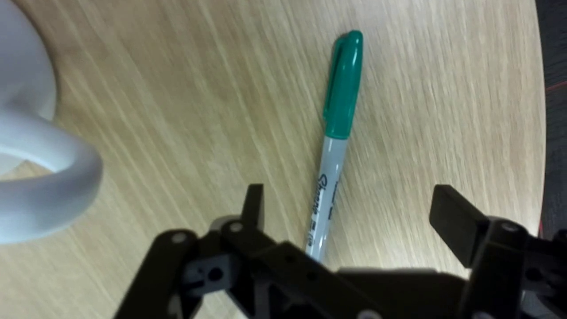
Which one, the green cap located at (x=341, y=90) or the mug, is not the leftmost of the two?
the green cap
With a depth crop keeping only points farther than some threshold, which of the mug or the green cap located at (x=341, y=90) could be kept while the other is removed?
the green cap
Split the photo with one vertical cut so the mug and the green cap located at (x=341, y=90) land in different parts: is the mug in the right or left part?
left
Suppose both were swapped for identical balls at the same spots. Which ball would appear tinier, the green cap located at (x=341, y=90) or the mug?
the green cap
